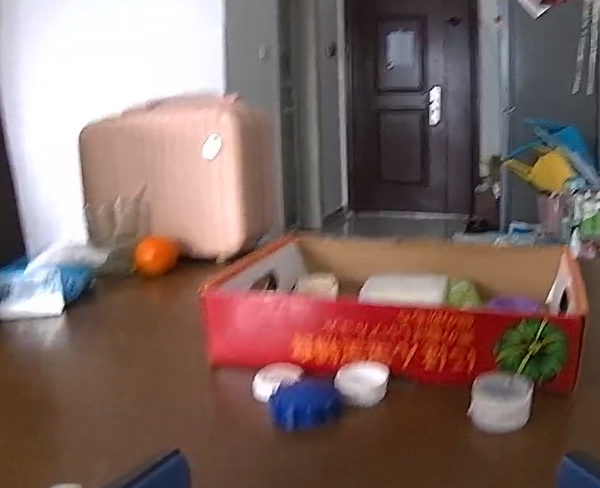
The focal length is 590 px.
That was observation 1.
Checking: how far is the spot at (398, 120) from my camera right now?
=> That's 4983 mm.
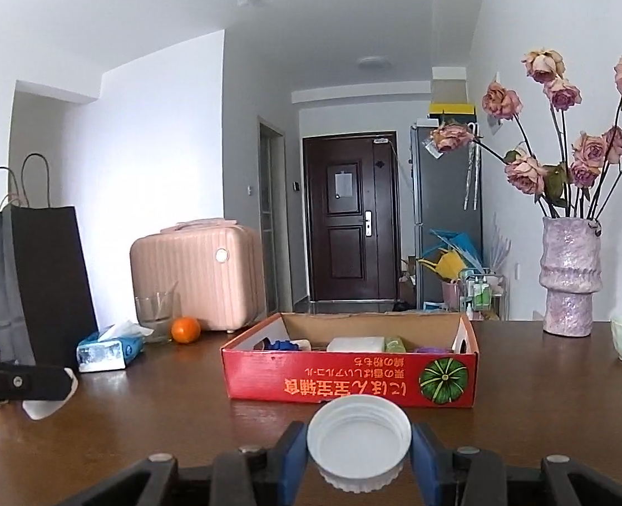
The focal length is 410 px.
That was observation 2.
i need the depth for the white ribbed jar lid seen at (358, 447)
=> It's 117 mm away.
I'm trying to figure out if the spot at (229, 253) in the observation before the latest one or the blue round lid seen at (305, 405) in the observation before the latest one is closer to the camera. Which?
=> Should be the blue round lid seen at (305, 405) in the observation before the latest one.
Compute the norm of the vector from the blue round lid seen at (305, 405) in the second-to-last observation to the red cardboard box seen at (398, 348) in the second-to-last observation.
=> Just about 96 mm.
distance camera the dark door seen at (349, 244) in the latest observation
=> I'd say 5167 mm.
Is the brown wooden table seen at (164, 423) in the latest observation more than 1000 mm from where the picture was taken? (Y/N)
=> N
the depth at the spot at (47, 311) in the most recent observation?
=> About 628 mm.
